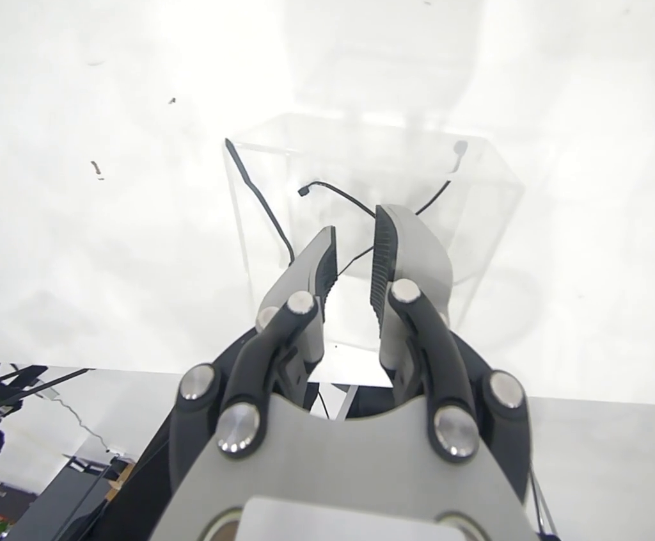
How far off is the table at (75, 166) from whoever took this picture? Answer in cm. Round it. 17 cm
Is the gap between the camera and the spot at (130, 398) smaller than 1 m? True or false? false
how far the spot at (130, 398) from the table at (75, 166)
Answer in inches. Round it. 119 in
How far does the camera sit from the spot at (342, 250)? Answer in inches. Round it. 6 in
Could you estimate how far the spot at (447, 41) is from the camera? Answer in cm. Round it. 8 cm
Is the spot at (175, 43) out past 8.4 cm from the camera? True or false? true
